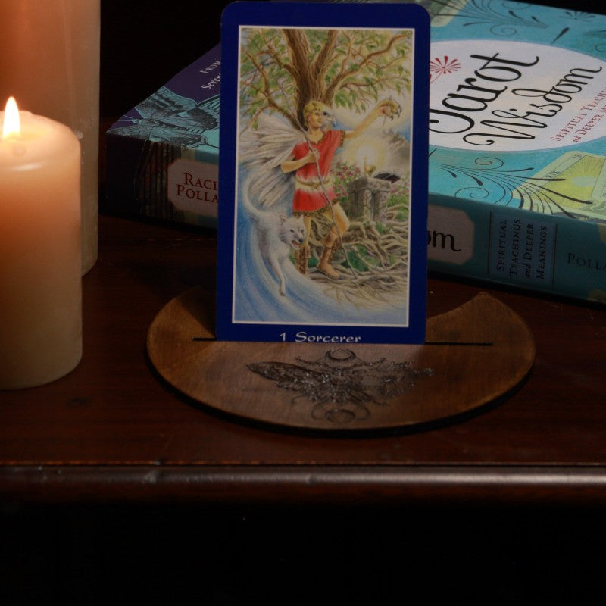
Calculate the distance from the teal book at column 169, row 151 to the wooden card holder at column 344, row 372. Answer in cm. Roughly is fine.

14 cm

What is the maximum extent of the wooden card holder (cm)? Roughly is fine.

12 cm

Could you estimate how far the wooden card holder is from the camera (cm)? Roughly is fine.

53 cm

